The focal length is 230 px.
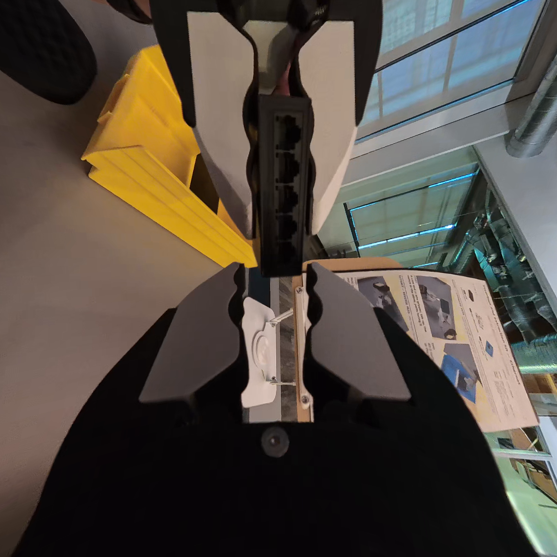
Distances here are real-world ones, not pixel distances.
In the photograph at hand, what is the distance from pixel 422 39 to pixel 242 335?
3455 mm

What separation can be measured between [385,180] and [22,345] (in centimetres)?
388.0

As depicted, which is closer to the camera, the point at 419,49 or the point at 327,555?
the point at 327,555

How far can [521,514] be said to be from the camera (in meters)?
2.75

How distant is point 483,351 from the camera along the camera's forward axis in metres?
0.44

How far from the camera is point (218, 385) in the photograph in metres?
0.07

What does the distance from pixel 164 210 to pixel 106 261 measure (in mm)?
96

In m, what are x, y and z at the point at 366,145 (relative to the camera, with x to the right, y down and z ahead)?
(1.176, -1.786, 3.131)

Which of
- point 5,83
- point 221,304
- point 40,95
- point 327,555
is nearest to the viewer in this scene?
point 327,555

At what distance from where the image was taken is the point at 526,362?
3.43 metres

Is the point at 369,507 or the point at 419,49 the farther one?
the point at 419,49

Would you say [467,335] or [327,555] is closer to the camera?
[327,555]

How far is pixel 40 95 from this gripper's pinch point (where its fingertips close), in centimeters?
31.9

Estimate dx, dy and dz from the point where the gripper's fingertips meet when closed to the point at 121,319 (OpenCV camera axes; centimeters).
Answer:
(-18.4, 5.6, 13.2)

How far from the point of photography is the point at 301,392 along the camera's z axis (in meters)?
0.39

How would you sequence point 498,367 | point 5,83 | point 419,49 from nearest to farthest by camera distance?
point 5,83 → point 498,367 → point 419,49

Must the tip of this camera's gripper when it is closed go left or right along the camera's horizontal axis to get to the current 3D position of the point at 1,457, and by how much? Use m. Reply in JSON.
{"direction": "left", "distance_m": 0.208}

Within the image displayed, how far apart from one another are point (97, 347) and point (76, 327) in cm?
2.9

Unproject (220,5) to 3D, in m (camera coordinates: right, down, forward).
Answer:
(-0.024, -0.115, 0.098)

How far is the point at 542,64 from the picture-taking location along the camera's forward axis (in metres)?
2.37

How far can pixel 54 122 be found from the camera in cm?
25.0

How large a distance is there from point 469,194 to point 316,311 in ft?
17.76

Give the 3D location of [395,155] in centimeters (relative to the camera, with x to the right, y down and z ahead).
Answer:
(152.6, -160.2, 305.5)

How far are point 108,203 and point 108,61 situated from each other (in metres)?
0.21

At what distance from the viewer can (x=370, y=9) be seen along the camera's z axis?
101 mm

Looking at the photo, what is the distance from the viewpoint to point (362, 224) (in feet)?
16.23

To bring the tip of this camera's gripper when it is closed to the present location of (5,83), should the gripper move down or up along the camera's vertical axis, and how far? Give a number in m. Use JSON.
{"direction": "up", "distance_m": 0.175}
